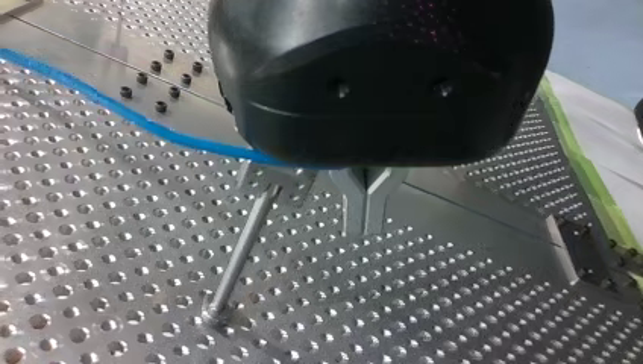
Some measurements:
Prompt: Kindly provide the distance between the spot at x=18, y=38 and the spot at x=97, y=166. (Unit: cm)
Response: I'd say 17 centimeters.

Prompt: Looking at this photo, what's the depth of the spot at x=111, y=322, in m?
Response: 0.25 meters from the camera.

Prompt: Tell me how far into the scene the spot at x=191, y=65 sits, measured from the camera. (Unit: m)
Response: Somewhere near 0.47 meters.

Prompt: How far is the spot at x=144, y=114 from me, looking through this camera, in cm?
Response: Approximately 39 centimeters.

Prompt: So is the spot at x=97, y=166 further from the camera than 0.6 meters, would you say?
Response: No

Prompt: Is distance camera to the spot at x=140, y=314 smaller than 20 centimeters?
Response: No

